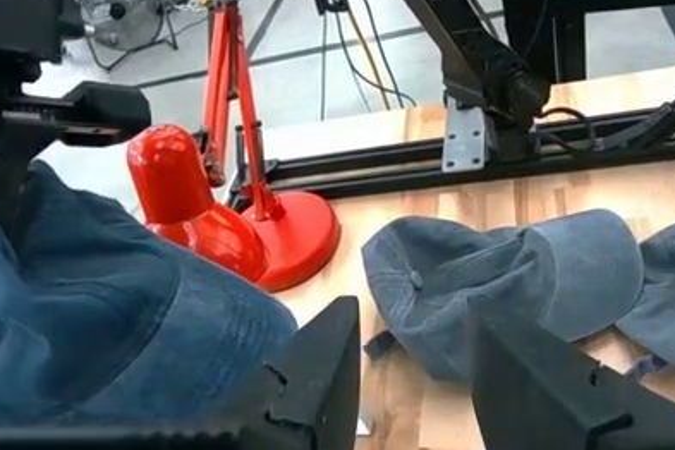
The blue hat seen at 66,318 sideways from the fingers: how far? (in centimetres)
Left by 15.7 cm
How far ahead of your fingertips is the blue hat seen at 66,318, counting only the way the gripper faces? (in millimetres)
142 mm
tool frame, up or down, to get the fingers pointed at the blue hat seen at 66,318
Down
